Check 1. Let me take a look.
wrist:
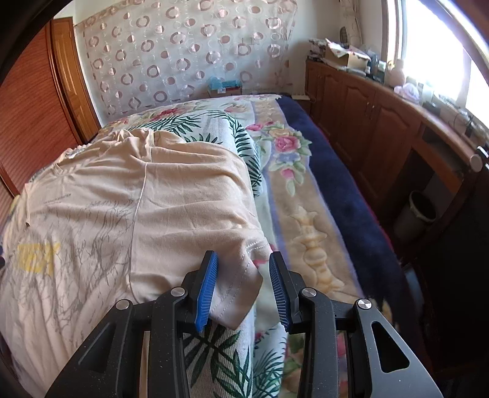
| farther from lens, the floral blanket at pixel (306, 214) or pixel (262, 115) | pixel (262, 115) |
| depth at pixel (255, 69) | 151 centimetres |
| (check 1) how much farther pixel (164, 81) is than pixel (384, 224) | 51 centimetres |
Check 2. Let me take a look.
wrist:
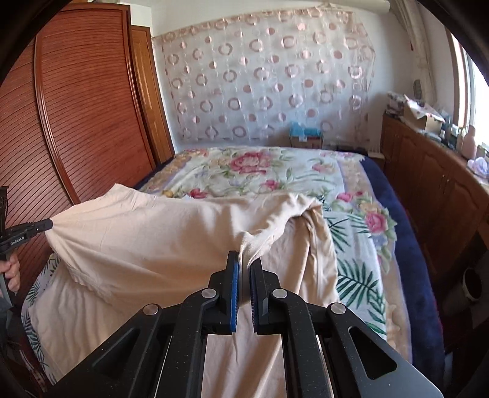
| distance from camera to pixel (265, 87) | 159 centimetres |
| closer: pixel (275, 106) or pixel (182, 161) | pixel (182, 161) |
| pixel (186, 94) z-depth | 179 centimetres |
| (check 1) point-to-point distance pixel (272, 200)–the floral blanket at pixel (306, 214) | 11 centimetres |
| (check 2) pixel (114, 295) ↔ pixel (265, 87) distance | 197 centimetres |
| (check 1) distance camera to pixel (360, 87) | 85 centimetres |
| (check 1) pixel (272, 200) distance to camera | 55 centimetres |
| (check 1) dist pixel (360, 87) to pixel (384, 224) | 91 centimetres |
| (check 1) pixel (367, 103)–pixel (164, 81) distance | 184 centimetres |
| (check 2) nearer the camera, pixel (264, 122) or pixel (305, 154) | pixel (305, 154) |
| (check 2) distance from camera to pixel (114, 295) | 15 centimetres |
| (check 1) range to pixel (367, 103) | 84 centimetres |
